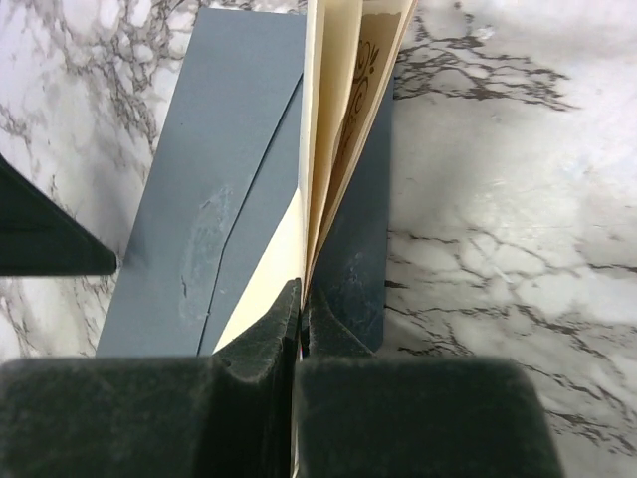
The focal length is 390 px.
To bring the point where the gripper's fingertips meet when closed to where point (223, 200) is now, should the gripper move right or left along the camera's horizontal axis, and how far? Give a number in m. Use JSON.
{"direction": "left", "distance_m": 0.042}

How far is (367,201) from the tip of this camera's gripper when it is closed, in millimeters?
42

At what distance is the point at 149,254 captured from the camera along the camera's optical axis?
22.3 centimetres

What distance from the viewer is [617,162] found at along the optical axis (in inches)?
4.16

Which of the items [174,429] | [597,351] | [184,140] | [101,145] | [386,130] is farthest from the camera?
[101,145]

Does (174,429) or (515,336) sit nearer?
(174,429)

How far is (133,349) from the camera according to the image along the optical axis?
0.735 ft

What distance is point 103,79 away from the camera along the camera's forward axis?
0.893ft

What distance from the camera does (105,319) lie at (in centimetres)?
24.5

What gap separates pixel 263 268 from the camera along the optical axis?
17.2 centimetres

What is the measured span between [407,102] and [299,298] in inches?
3.17

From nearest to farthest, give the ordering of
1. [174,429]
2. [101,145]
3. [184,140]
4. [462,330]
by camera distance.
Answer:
1. [174,429]
2. [462,330]
3. [184,140]
4. [101,145]

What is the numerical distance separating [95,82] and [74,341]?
18.4 cm

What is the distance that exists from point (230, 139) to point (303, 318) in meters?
0.117

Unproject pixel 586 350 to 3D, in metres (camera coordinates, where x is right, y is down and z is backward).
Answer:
(0.073, 0.030, -0.106)

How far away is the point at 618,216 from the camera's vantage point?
105 millimetres

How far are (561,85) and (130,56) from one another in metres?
0.252

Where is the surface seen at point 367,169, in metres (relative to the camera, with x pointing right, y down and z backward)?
(0.017, -0.027, -0.148)

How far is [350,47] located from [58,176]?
0.943 feet

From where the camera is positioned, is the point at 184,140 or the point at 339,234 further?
the point at 184,140

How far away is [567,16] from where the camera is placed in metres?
0.115

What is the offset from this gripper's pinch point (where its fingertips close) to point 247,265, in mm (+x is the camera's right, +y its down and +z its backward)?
(-28, -9, -30)

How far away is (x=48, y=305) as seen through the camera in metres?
0.291

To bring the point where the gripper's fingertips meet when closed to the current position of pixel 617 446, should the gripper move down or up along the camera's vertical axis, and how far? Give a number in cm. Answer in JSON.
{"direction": "down", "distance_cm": 3.4}

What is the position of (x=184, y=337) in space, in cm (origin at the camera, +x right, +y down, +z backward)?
(-7.0, 4.9, -20.0)

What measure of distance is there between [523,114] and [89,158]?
0.275 m

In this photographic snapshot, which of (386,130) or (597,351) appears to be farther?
(386,130)
